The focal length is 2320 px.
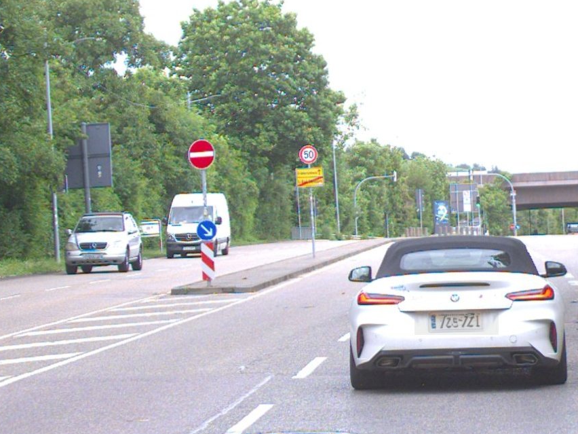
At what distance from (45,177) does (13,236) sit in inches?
101

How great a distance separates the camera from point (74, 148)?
73001mm

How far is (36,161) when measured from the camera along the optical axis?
223 feet

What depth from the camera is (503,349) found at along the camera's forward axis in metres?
18.6

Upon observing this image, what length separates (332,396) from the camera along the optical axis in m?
19.9

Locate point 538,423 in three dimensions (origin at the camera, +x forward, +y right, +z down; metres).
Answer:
(16.94, 1.83, 1.50)

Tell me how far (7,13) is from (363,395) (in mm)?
50900

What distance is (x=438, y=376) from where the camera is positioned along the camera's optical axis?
18.9 m

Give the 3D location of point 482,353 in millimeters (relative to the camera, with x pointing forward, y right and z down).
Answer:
(18652, 1551, 1093)

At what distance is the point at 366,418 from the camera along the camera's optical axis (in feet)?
58.4

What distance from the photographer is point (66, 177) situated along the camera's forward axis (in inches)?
2866

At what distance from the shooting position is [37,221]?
240 feet

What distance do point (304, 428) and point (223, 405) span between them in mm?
2411

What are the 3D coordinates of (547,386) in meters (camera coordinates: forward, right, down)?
(20.30, 2.27, 1.47)

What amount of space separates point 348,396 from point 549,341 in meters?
2.08

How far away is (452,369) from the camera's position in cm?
1867
